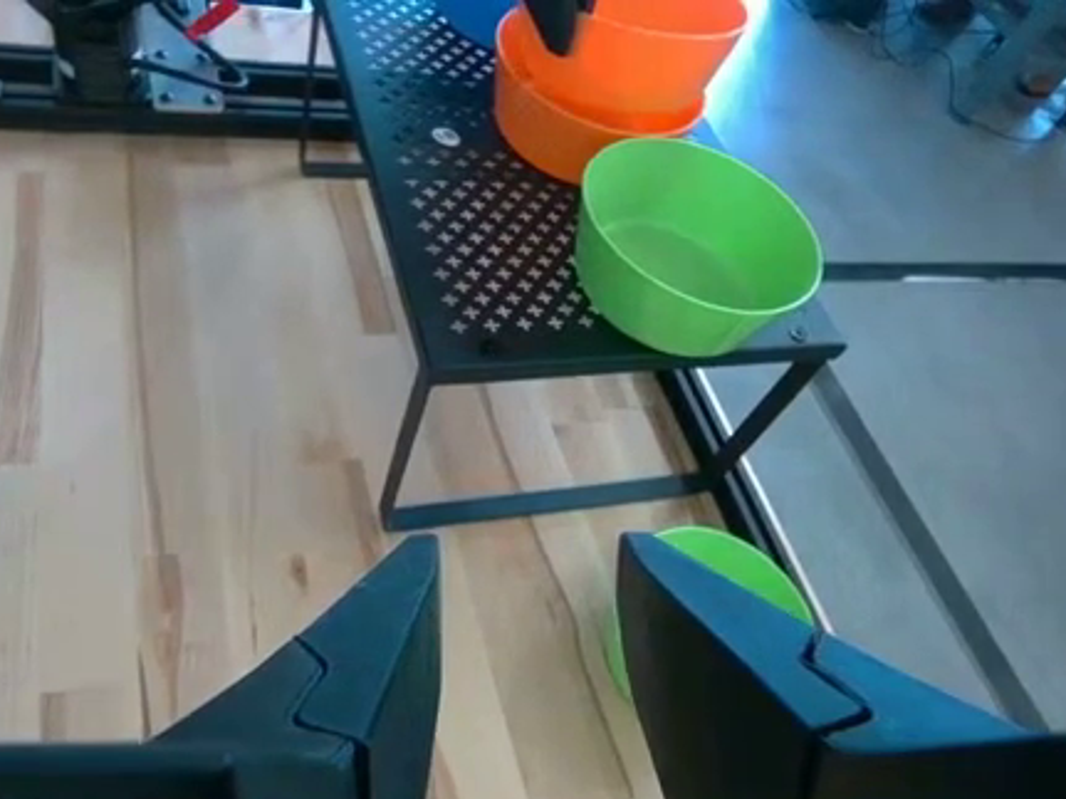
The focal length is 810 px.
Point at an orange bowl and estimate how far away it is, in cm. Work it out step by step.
Position in the image: (654, 45)
Endpoints: (518, 55), (725, 55)
Span in pixels = 725 - 518 = 207 px
Actual span ≈ 10.1 cm
Distance = focal length * actual span / span in pixels = 810 * 10.1 / 207 = 39.5 cm
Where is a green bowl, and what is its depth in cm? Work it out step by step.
Position in the image: (698, 246)
Endpoints: (577, 247), (819, 247)
Span in pixels = 819 - 577 = 242 px
Actual span ≈ 11.7 cm
Distance = focal length * actual span / span in pixels = 810 * 11.7 / 242 = 39.2 cm
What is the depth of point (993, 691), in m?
1.541
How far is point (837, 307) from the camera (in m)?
2.122
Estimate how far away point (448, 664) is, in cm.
43.1
